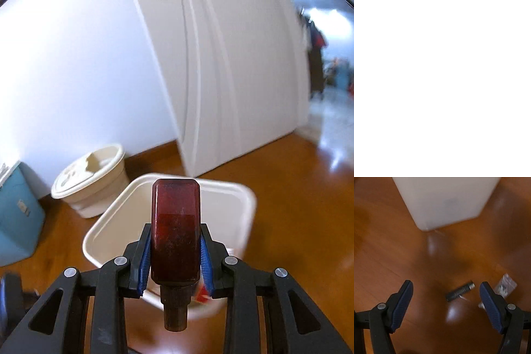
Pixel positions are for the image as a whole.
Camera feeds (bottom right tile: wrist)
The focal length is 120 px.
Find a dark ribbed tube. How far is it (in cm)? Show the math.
Location: (460, 290)
Opposite edges: (446, 298), (474, 284)
Size in pixels = √((474 - 446)² + (298 - 284)²) = 31 px
Physical size ≈ 8.4 cm
Distance from the camera = focal length × physical size / size in pixels = 120 × 8.4 / 31 = 32.5 cm
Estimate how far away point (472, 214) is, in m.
0.343
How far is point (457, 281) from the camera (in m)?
0.317
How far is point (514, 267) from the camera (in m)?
0.328
